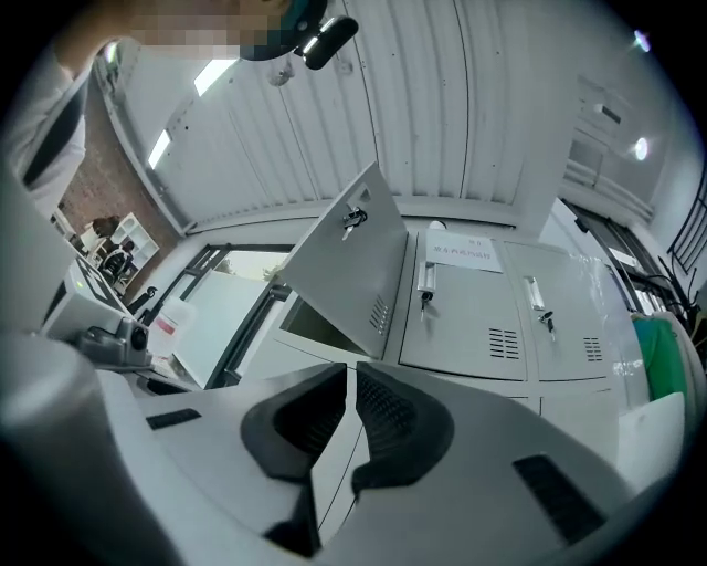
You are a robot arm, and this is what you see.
The camera sees point [239, 303] at a depth of 1604 mm.
Of the two, point [369, 194] and point [452, 198], the farther is point [452, 198].
Along the camera's viewing axis, point [366, 331] is 270 mm out.
Measured from the camera, the closer of point [494, 177] and point [425, 335] is point [425, 335].
The distance from the camera to point [450, 329] is 297 mm.
Between point [239, 303] and point [425, 335], the distance is 1890 mm.
